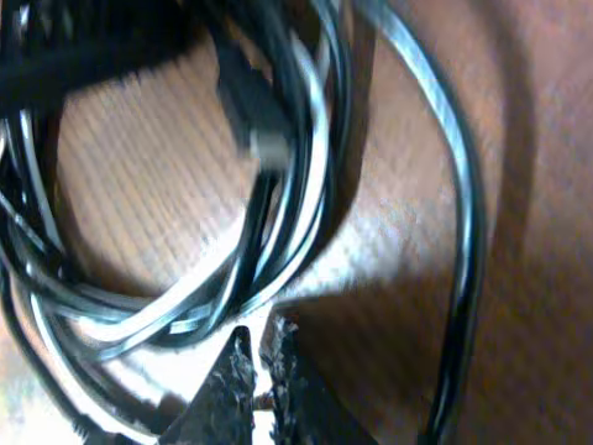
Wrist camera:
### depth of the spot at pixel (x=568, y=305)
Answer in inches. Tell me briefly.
In this image, the depth of the spot at pixel (x=568, y=305) is roughly 2.9 in.

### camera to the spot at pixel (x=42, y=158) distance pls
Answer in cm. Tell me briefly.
The distance from the camera to the spot at pixel (x=42, y=158) is 12.7 cm.

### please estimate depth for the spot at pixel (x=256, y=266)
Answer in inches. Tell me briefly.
From the viewpoint of this photo, the spot at pixel (x=256, y=266) is 3.8 in away.

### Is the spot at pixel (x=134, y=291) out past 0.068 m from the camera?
yes

